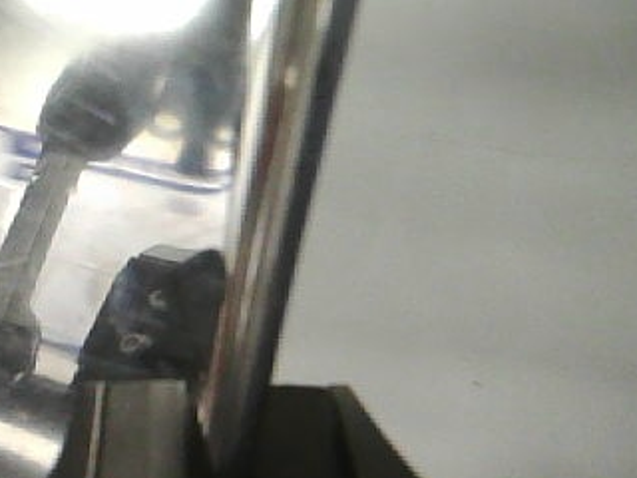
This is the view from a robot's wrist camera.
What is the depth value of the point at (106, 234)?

Seen from the camera, the point at (106, 234) lies at a depth of 14 cm.

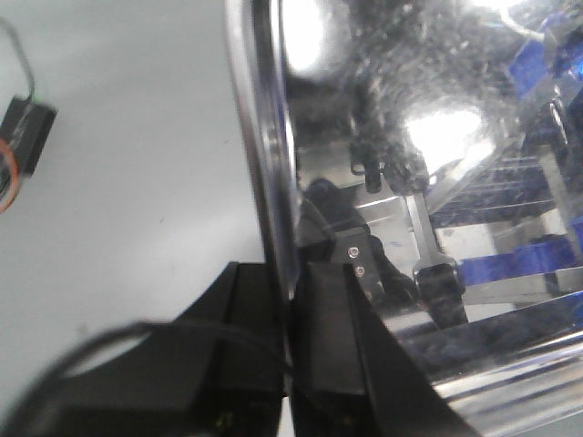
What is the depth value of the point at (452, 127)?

Seen from the camera, the point at (452, 127) lies at a depth of 18 cm.

